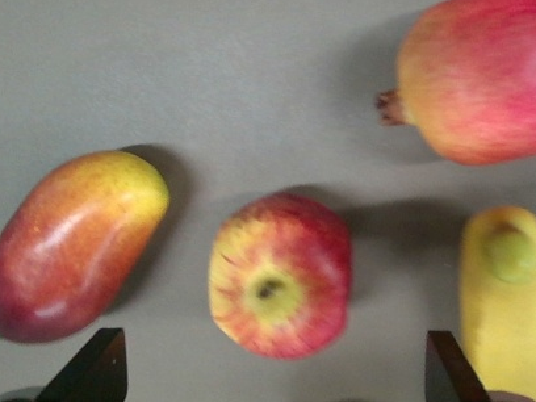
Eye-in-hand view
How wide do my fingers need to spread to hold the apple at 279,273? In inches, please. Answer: About 2.4 in across.
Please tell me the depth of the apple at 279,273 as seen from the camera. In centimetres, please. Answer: Roughly 21.6 cm from the viewpoint.
